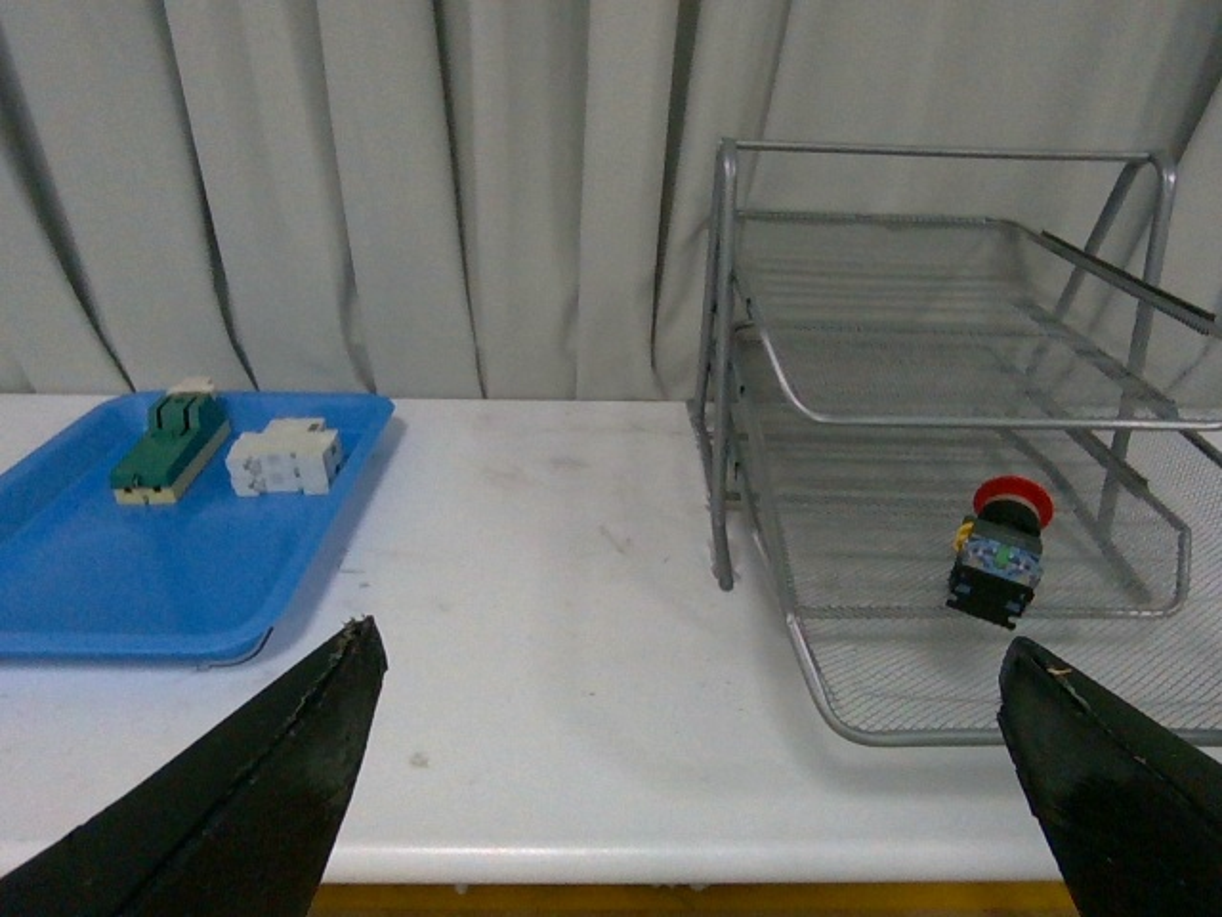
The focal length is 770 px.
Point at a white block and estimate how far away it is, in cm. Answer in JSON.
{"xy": [283, 457], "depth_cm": 56.9}
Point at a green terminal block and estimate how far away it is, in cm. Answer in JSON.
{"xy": [168, 446], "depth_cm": 59.5}
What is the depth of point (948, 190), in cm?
62.7
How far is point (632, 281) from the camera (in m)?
0.66
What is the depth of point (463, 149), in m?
0.61
